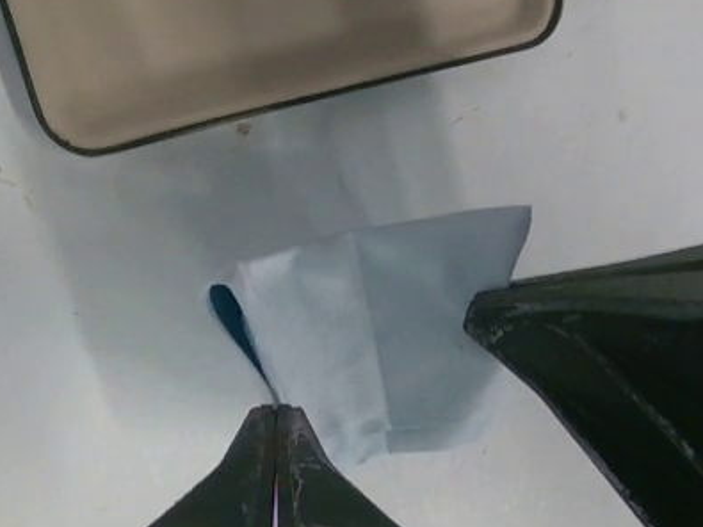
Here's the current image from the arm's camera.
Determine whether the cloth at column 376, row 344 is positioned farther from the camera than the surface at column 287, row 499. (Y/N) Y.
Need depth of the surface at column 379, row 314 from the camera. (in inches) 7.8in.
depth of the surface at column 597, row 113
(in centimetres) 26.6cm.
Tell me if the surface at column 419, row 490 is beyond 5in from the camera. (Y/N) Y.
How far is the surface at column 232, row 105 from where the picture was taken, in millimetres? 208mm.
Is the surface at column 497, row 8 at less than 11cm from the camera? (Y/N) N.
